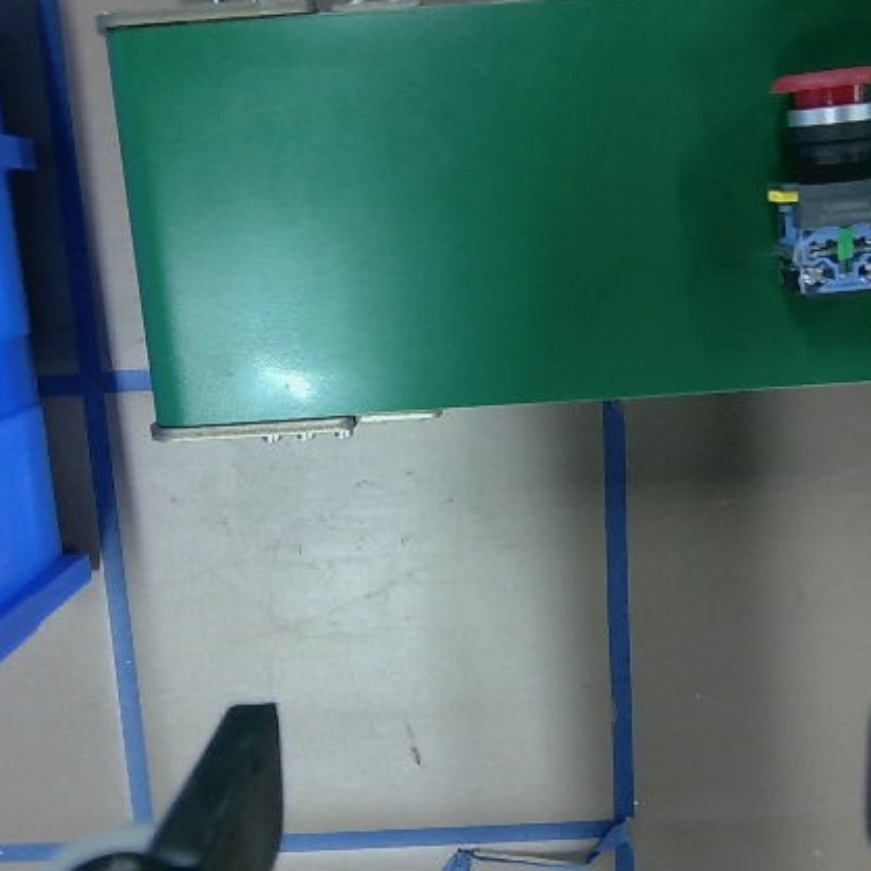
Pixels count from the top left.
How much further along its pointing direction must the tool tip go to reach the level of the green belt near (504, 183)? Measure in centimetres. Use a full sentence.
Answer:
Along the gripper's pointing direction, the green belt near (504, 183) lies ahead of the fingertips by 21.5 cm.
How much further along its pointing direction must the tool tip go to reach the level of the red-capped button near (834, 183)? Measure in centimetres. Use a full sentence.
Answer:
Along the gripper's pointing direction, the red-capped button near (834, 183) lies ahead of the fingertips by 20.1 cm.
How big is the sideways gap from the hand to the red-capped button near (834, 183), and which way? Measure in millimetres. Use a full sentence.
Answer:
The off-center distance of the red-capped button near (834, 183) from the gripper centerline is 103 mm to the right.
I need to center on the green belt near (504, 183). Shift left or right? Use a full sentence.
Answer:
Relative to the gripper, the green belt near (504, 183) is on the left.
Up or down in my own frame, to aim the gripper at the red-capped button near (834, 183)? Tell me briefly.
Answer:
Move up.
